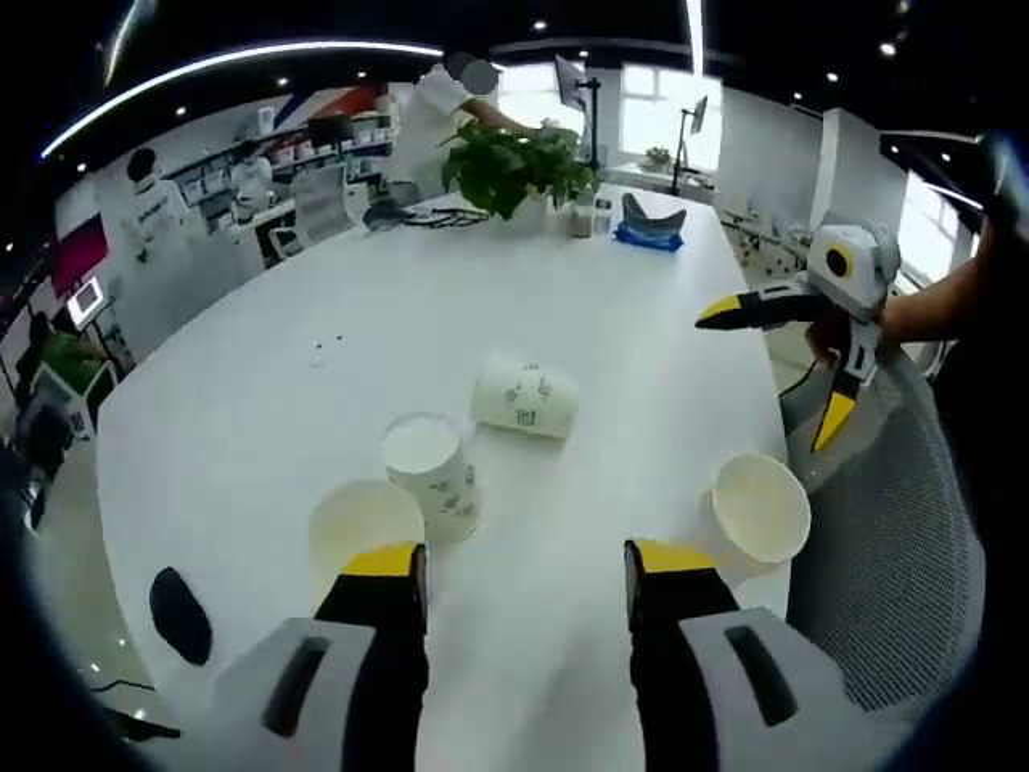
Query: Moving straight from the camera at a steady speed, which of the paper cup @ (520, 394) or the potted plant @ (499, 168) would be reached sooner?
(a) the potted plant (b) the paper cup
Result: (b)
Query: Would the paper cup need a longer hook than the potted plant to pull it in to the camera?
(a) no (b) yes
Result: (a)
